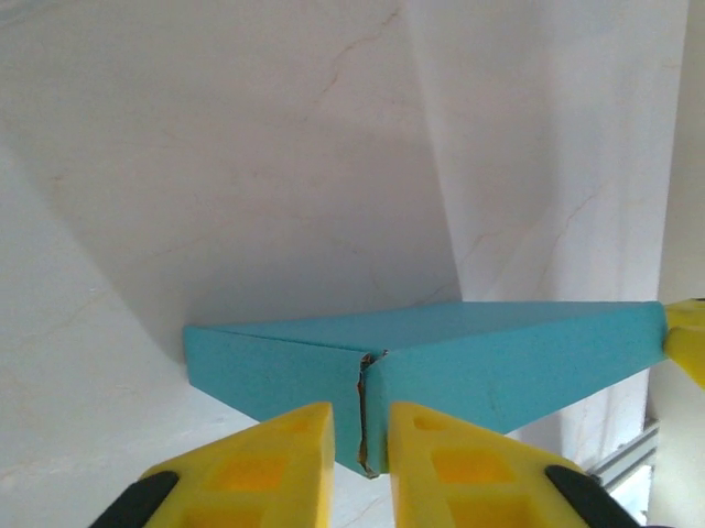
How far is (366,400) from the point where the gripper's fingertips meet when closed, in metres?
0.010

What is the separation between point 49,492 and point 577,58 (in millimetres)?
487

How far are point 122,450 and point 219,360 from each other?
0.221ft

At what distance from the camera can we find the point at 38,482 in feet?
0.555

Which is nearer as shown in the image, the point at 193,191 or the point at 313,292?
the point at 193,191

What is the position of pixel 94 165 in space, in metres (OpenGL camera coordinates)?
(-0.103, 0.039, -0.171)

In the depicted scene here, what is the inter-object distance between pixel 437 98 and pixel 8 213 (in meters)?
0.242

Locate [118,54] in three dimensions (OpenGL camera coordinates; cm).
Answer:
(-9.4, 8.4, -17.2)

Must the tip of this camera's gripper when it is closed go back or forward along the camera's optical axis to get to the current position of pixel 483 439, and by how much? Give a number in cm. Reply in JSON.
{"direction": "back", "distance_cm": 2.1}

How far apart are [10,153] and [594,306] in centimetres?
24.9

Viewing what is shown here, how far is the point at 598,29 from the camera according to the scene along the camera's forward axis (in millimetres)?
414

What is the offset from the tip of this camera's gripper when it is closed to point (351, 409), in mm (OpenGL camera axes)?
(-2, -1, -13)

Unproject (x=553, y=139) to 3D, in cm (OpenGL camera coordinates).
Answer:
(17.8, 11.0, -38.2)

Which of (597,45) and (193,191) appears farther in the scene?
(597,45)

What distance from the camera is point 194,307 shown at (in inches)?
7.91

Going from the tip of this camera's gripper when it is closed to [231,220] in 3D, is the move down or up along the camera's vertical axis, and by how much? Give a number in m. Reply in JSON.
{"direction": "up", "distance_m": 0.055}

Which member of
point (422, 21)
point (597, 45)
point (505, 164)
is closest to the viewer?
point (422, 21)

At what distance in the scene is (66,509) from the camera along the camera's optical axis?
0.176 m

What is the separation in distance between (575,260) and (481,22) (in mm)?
244

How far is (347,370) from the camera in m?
0.108

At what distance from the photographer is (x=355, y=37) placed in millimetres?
242

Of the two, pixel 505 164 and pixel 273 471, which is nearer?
pixel 273 471

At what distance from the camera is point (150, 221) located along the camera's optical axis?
186mm

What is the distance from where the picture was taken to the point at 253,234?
0.216 metres

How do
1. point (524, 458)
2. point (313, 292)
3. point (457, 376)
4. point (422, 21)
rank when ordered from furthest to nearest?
point (422, 21), point (313, 292), point (457, 376), point (524, 458)

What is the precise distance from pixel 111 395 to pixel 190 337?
39mm

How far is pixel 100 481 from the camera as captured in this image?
0.183 metres
